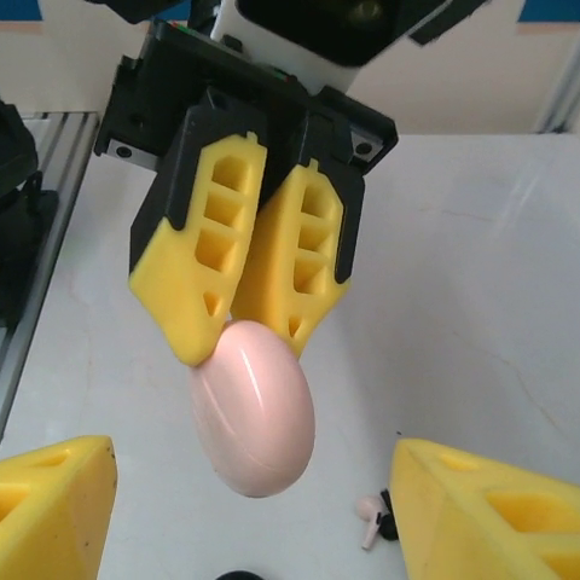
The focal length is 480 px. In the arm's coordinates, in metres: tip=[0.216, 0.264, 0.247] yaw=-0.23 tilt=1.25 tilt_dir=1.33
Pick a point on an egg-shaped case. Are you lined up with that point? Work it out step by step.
Egg-shaped case: pixel (253, 417)
Spot straight below the gripper: below the image
Error right in the image ≈ 0.000 m
Error up in the image ≈ 0.015 m
Image right, in the arm's axes = (cos(yaw), sin(yaw)) = (cos(-0.23), sin(-0.23)) = (0.974, -0.228)
Image up, in the arm's axes = (-sin(yaw), cos(yaw)) = (0.228, 0.974)
Move = error right × image right + error up × image up = 0.000 × (0.974, -0.228) + 0.015 × (0.228, 0.974) = (0.003, 0.015) m
New position = tip + move = (0.216, 0.264) + (0.003, 0.015) = (0.219, 0.279) m
Length of the move = √(0.003² + 0.015²) = 0.015 m
Lined up (within 0.02 m)? 0.015 < 0.02, so yes
